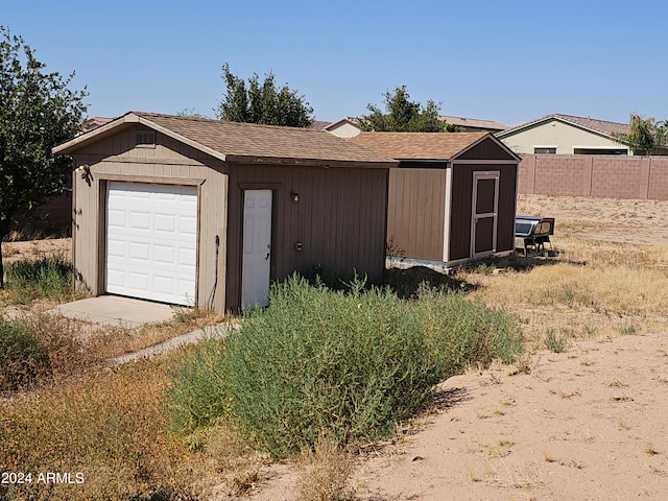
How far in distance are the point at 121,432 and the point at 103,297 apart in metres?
8.13

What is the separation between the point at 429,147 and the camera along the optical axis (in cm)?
1952

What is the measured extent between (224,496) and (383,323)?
6.98 feet

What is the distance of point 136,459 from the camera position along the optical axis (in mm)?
6387

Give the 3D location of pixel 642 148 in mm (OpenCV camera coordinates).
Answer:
(19935, -6577, 53750)

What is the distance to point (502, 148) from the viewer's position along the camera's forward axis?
20.7 m

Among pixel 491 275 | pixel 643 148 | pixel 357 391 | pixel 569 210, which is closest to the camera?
pixel 357 391

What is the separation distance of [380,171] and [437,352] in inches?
338

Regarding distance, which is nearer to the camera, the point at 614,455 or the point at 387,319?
the point at 614,455

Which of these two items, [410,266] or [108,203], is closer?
[108,203]

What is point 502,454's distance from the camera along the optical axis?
5.98 m

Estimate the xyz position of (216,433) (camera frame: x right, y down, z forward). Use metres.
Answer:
(-0.98, 1.54, 6.97)

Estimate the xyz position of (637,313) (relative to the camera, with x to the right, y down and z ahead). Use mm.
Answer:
(5233, 1090, 14352)

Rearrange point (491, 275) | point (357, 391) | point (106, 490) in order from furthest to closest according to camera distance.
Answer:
point (491, 275)
point (357, 391)
point (106, 490)

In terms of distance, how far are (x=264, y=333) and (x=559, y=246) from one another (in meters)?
19.7

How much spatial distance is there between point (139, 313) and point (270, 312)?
6.46 m

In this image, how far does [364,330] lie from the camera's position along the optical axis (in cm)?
708

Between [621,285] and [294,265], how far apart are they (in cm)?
695

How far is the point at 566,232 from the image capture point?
3097cm

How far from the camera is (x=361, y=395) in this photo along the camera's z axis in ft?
22.4

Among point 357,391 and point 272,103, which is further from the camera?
point 272,103

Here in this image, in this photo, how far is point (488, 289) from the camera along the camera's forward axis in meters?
16.8

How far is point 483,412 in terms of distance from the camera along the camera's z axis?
6988mm
